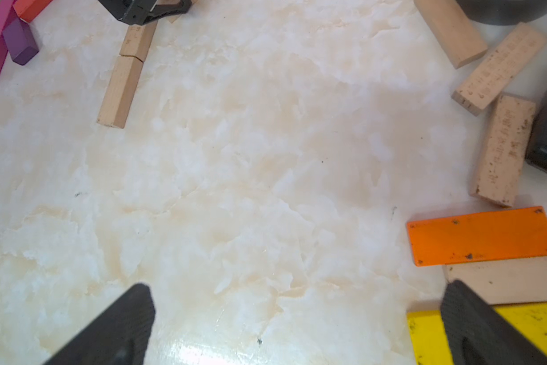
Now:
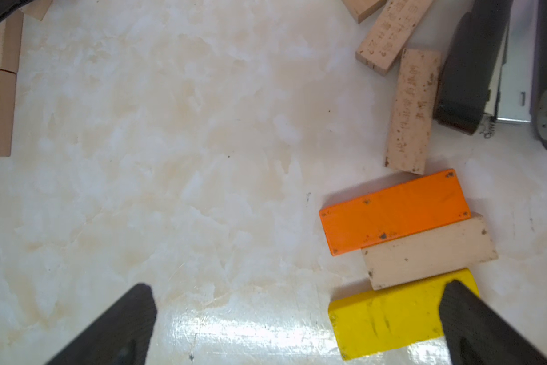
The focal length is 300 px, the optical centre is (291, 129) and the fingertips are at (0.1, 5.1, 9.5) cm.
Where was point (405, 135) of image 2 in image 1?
[497, 169]
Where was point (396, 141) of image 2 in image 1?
[488, 172]
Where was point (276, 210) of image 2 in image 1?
[361, 217]
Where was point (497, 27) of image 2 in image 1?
out of view
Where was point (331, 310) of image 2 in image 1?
[410, 317]
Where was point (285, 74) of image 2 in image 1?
[383, 100]
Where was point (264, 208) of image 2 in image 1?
[350, 213]
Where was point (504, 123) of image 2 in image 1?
out of view
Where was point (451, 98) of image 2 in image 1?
[546, 142]
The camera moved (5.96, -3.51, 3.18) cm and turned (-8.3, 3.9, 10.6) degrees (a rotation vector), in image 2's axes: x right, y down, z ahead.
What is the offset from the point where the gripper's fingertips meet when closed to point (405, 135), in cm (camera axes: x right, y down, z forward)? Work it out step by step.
Same point in image 1: (497, 169)
Lens distortion: small
Without the rotation = (497, 169) rotated by (8.3, -3.9, -10.6) degrees = (468, 90)
Shift in x = 468 − 405 = 63 px
Pixels from centre = 468 − 291 = 177 px
Depth = (focal length × move right − pixels from centre × move ahead) ÷ shift = (300 × 5.96 − 177 × 3.18) ÷ 63 = (1788 − 562.86) ÷ 63 = 1225.14 ÷ 63 = 19.4 cm
Right of the camera = (x − centre x) × depth ÷ focal length = (405 − 291) × 19.4 ÷ 300 = 7.4 cm
Down from the camera = (y − centre y) × depth ÷ focal length = (135 − 129) × 19.4 ÷ 300 = 0.4 cm
Offset = (right, down, depth) − fingertips = (7.4, 0.4, 19.4) − (0.1, 5.1, 9.5) = (7.3, -4.7, 9.9) cm
If I closed now, would that point be between the fingertips? no
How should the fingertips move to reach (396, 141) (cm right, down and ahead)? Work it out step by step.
Same point in image 1: (488, 172)
Lens distortion: small
Without the rotation = (488, 172) rotated by (8.3, -3.9, -10.6) degrees = (460, 94)
Shift in x = 460 − 396 = 64 px
Pixels from centre = 460 − 291 = 169 px
Depth = (focal length × move right − pixels from centre × move ahead) ÷ shift = (300 × 5.96 − 169 × 3.18) ÷ 64 = (1788 − 537.42) ÷ 64 = 1250.58 ÷ 64 = 19.5 cm
Right of the camera = (x − centre x) × depth ÷ focal length = (396 − 291) × 19.5 ÷ 300 = 6.8 cm
Down from the camera = (y − centre y) × depth ÷ focal length = (141 − 129) × 19.5 ÷ 300 = 0.8 cm
Offset = (right, down, depth) − fingertips = (6.8, 0.8, 19.5) − (0.1, 5.1, 9.5) = (6.7, -4.3, 10.0) cm
If I closed now, would that point be between the fingertips? no
